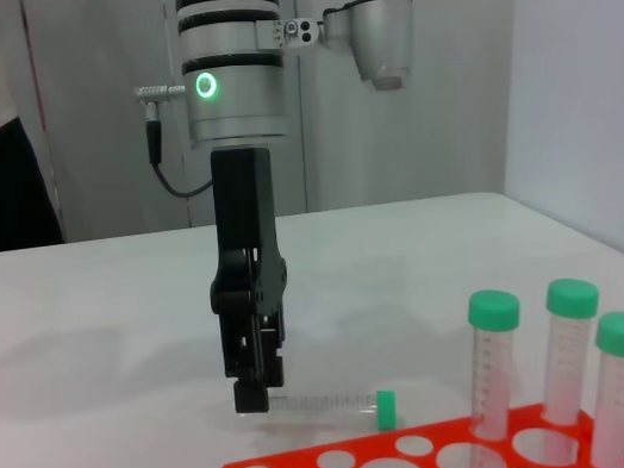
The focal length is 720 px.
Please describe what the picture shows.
The picture shows a robot arm with a black gripper positioned over a clear, green-capped tube lying on a white table, beside a red rack holding similar tubes upright.
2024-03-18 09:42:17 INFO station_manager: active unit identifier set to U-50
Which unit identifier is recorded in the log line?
The recorded unit identifier is U-50.
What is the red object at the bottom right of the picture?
It is a rack with round holes.
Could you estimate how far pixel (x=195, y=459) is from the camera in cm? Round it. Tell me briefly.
Depth: 42 cm.
